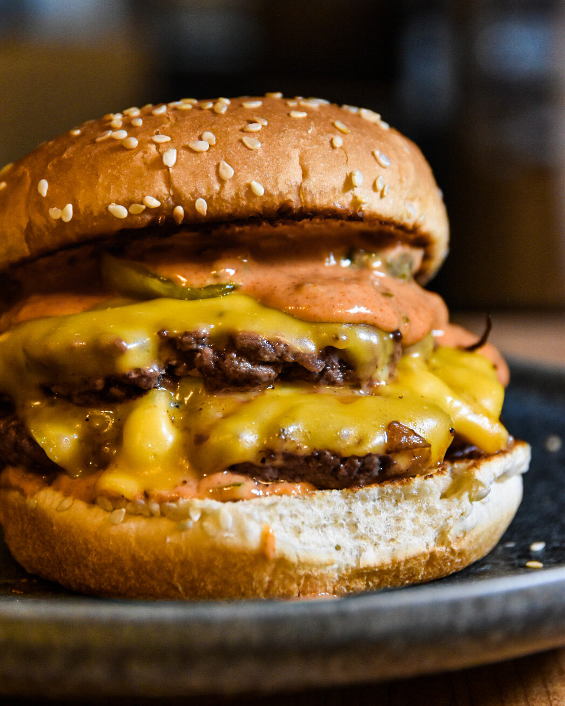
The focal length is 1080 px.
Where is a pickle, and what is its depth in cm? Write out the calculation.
Pixel: (152, 283)
Edge pixels: (101, 270), (228, 293)
Apparent span = √((228 − 101)² + (293 − 270)²) = 129 px
Physical span ≈ 2.5 cm
Distance from the camera = focal length × physical span / apparent span = 1080 × 2.5 / 129 = 20.9 cm
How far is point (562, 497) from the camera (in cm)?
25.3
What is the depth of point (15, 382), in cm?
21.3
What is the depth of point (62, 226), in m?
0.209
